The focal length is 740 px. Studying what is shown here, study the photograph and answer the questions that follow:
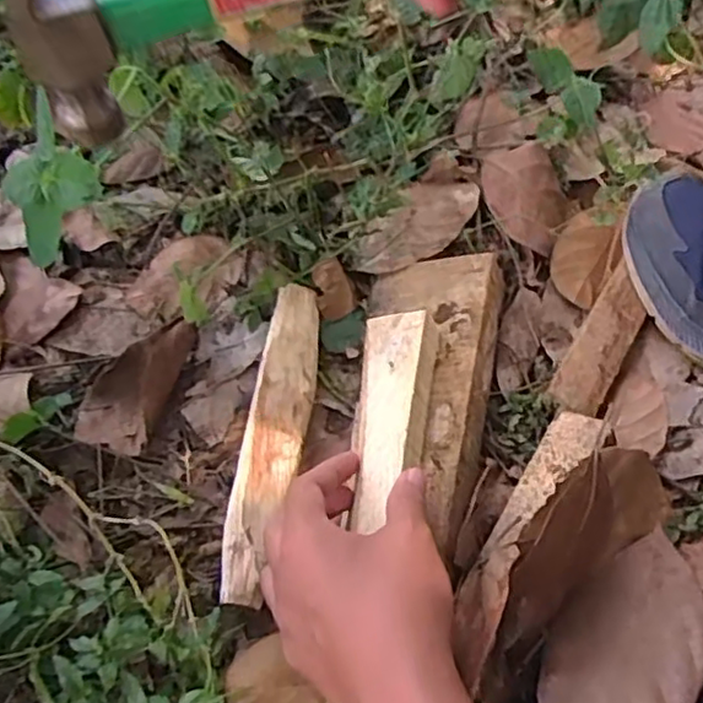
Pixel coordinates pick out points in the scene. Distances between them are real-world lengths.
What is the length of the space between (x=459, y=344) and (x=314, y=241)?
13.7 cm

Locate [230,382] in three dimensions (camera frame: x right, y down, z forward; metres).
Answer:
(-0.081, 0.020, 0.496)

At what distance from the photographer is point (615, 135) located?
63.0cm

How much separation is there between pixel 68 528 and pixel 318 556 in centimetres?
17.2

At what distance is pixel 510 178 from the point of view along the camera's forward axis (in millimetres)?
547

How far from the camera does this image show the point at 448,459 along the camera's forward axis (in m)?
0.437

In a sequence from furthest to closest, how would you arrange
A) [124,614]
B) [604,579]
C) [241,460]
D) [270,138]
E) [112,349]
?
[270,138] → [112,349] → [241,460] → [604,579] → [124,614]

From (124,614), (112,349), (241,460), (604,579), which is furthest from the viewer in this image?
(112,349)

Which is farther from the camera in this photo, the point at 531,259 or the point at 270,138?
the point at 270,138

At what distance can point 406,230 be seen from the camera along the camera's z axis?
54.8cm

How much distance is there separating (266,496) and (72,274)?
22.7 centimetres

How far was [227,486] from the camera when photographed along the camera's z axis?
0.464 meters

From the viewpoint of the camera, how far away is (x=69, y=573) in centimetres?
42.8

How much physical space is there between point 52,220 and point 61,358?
147 mm

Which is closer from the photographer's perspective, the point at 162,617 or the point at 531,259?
the point at 162,617

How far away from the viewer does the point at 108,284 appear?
0.534m

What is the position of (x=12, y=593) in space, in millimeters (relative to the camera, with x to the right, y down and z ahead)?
(-173, 123, 379)

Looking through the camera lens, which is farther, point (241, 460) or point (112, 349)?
point (112, 349)

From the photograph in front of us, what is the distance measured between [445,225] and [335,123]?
15.0 cm

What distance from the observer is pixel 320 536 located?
1.175 feet

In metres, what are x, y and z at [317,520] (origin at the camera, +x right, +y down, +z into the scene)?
(-0.017, 0.084, 0.368)

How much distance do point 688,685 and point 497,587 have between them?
10.1 cm

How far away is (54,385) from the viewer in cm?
49.4
